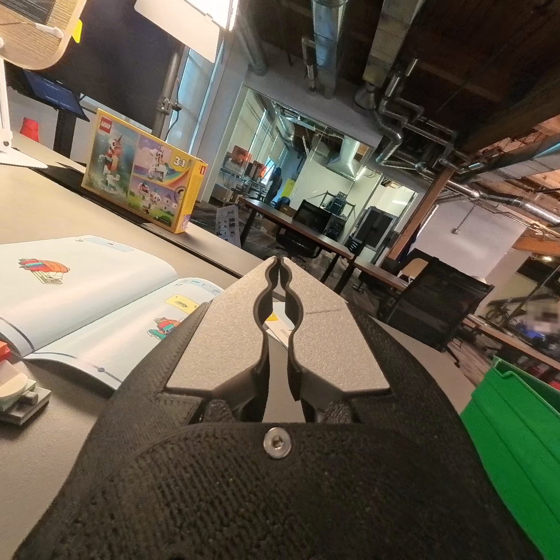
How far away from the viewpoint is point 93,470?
4.9 cm

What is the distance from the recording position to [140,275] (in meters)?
0.254

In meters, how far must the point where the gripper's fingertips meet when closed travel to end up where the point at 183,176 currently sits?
0.355

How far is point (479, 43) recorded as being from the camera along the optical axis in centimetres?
277.0

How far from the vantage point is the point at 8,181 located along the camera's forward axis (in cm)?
33.4

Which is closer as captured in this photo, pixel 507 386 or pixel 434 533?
pixel 434 533

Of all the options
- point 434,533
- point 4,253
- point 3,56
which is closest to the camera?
point 434,533

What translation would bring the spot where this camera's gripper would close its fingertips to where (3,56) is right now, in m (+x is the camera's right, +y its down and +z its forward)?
(-0.375, -0.290, 0.166)

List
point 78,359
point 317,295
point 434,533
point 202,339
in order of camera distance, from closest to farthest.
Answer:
point 434,533
point 202,339
point 317,295
point 78,359

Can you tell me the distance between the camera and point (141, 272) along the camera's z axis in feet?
0.847

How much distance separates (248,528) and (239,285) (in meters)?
0.079

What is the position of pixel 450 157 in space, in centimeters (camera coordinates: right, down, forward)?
(300.2, -215.3, 414.4)

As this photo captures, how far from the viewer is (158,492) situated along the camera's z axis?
4.3 centimetres

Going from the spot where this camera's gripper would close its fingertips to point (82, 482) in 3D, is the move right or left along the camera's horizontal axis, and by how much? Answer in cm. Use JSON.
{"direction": "left", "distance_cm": 4.0}

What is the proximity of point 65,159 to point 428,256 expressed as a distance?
2.509 metres

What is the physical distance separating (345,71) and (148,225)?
5133mm

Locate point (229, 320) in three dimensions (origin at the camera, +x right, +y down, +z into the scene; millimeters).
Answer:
(-19, 15, 88)

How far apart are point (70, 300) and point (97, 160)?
376mm

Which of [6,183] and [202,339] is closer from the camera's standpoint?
[202,339]

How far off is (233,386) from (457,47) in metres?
4.612

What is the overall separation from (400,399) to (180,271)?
319mm

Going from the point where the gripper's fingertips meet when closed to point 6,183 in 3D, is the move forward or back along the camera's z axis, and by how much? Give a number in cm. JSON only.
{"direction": "forward", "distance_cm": 17.3}

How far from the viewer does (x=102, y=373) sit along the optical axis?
14.2 centimetres

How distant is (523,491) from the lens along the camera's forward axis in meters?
0.174

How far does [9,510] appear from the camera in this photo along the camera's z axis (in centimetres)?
9.2

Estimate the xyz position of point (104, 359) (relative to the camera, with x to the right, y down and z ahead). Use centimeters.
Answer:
(-11.3, 5.1, 15.1)
